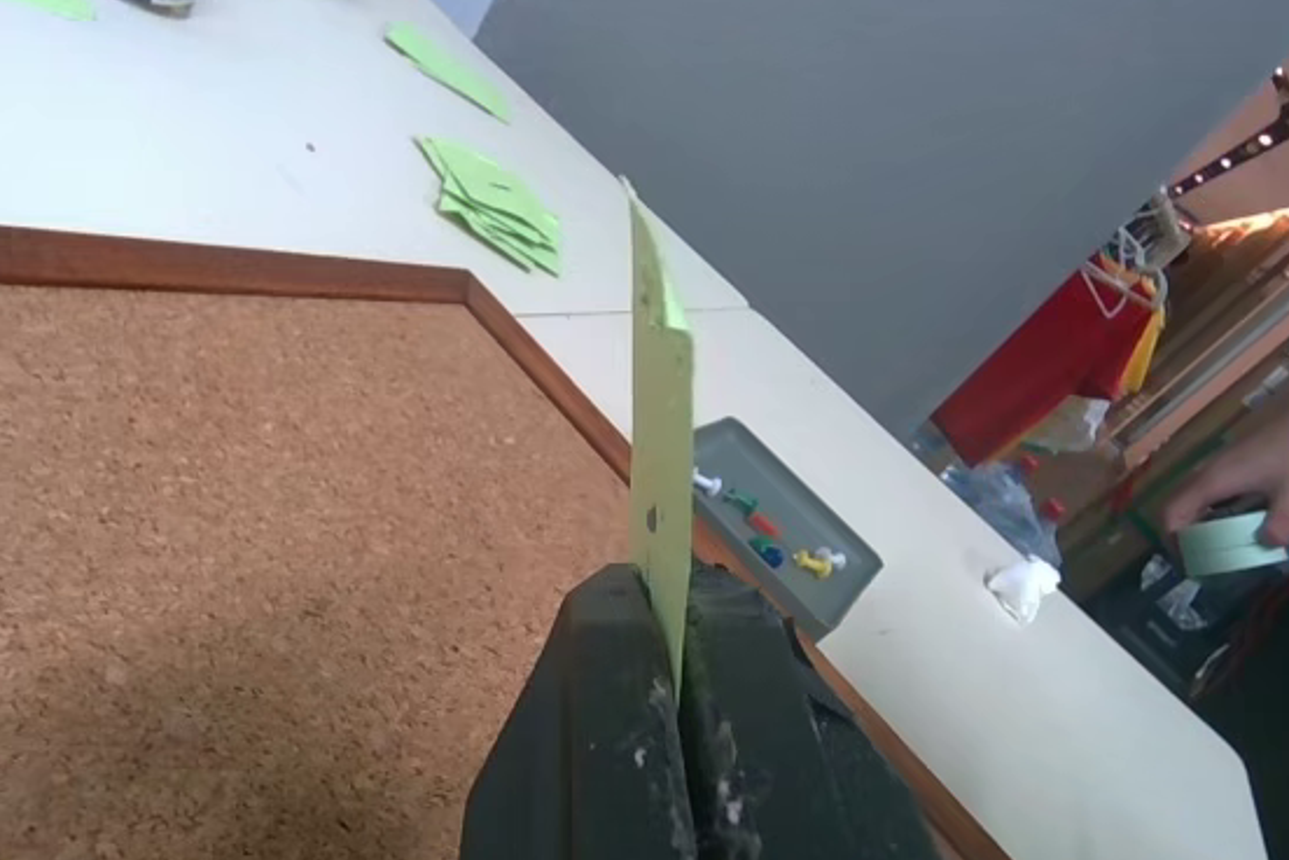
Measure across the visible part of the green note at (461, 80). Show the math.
Actual span ≈ 9.0 cm
Edges: (389, 28), (508, 115)
Apparent span = √((508 − 389)² + (115 − 28)²) = 147 px
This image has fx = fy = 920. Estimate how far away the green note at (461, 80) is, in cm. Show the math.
Distance from the camera = focal length × actual span / apparent span = 920 × 9.0 / 147 = 56.3 cm
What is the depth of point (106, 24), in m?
0.35
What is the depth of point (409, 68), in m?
0.55
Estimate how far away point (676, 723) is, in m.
0.07
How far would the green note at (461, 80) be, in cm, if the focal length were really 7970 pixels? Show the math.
Distance from the camera = focal length × actual span / apparent span = 7970 × 9.0 / 147 = 488.0 cm
